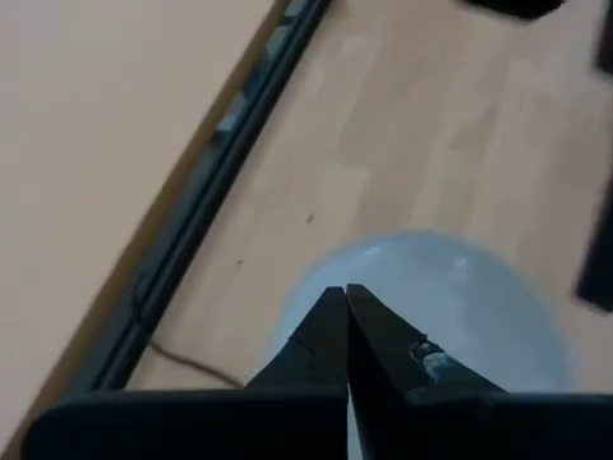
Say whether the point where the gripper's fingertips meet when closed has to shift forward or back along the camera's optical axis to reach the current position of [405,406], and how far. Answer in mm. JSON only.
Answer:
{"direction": "back", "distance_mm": 50}

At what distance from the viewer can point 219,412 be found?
1.38 inches

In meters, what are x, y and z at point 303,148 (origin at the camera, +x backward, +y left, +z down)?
(-0.434, 0.003, -0.085)

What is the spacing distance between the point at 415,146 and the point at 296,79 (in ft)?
0.568

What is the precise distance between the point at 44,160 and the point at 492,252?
1.736 ft

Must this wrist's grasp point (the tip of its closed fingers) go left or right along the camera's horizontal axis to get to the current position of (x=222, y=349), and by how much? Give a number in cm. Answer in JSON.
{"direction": "left", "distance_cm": 8.1}

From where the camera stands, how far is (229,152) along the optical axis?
0.448m

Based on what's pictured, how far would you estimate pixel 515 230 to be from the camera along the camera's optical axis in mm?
338

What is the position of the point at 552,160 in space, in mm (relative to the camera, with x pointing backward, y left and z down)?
(-360, -216, -61)

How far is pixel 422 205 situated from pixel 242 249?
171mm

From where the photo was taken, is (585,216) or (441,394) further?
(585,216)

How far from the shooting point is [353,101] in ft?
1.472

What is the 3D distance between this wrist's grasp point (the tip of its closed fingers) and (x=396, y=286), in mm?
240

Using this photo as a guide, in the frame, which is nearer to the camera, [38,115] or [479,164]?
[479,164]

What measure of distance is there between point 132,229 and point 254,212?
13.4 centimetres

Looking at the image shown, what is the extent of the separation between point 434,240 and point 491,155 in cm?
10.2

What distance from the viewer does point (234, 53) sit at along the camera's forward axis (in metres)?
0.529

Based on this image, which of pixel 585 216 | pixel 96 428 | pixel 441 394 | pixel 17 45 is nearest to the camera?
pixel 96 428

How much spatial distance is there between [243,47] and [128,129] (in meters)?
0.178

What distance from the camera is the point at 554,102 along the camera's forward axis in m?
0.387

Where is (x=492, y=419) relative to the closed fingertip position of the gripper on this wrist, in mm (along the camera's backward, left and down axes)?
(71, -7, -3)

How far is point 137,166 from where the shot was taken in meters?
0.475

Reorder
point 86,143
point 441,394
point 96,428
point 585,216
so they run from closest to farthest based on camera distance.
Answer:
point 96,428
point 441,394
point 585,216
point 86,143

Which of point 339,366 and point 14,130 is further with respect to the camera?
point 14,130

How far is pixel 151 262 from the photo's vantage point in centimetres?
41.4

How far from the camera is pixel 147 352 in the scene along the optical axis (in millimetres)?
364

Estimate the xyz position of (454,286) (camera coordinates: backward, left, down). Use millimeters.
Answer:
(-328, -118, 45)
